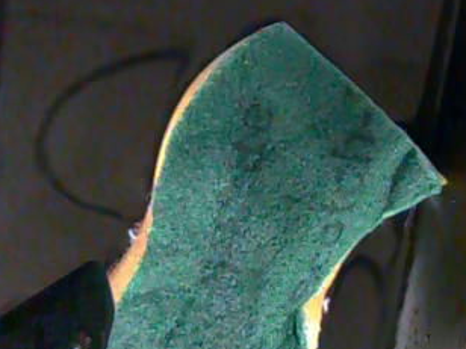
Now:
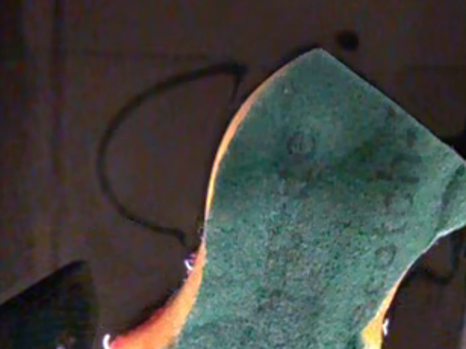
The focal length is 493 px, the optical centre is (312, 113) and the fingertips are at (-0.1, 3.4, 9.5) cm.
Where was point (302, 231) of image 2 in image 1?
[252, 204]
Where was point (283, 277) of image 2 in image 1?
[229, 249]
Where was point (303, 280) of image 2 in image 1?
[249, 252]
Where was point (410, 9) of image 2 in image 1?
[373, 0]
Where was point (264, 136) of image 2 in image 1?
[220, 106]
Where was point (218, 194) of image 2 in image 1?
[169, 160]
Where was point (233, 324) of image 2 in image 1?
[176, 293]
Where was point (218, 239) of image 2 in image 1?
[166, 207]
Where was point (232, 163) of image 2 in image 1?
[186, 130]
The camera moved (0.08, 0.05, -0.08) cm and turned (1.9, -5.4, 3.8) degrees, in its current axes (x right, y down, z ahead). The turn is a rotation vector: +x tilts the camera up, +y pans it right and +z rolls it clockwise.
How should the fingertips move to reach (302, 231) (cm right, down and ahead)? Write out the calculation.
In image 1: (252, 204)
Lens distortion: small
Corrected for the turn = (252, 204) rotated by (-1.9, 5.4, -3.8) degrees = (305, 223)
Parallax in y = 223 - 231 = -8 px, too small to triangulate
Estimated depth ≈ 13.2 cm
Right of the camera = (x - centre x) · depth / focal length = (302 - 312) · 13.2 / 493 = -0.3 cm
Down from the camera = (y - centre y) · depth / focal length = (231 - 113) · 13.2 / 493 = 3.2 cm
From the fingertips = (right, down, depth) - fingertips = (-0.3, 3.2, 13.2) - (-0.1, 3.4, 9.5) = (-0.2, -0.2, 3.7) cm
Is that point where the fingertips would close? no
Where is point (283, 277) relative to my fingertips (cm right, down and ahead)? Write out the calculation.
In image 1: (229, 249)
Lens distortion: small
Corrected for the turn = (229, 249) rotated by (-1.9, 5.4, -3.8) degrees = (285, 269)
Parallax in y = 269 - 277 = -8 px, too small to triangulate
Estimated depth ≈ 13.1 cm
Right of the camera = (x - centre x) · depth / focal length = (283 - 312) · 13.1 / 493 = -0.8 cm
Down from the camera = (y - centre y) · depth / focal length = (277 - 113) · 13.1 / 493 = 4.4 cm
From the fingertips = (right, down, depth) - fingertips = (-0.8, 4.4, 13.1) - (-0.1, 3.4, 9.5) = (-0.7, 1.0, 3.6) cm
Is that point where the fingertips would close? no
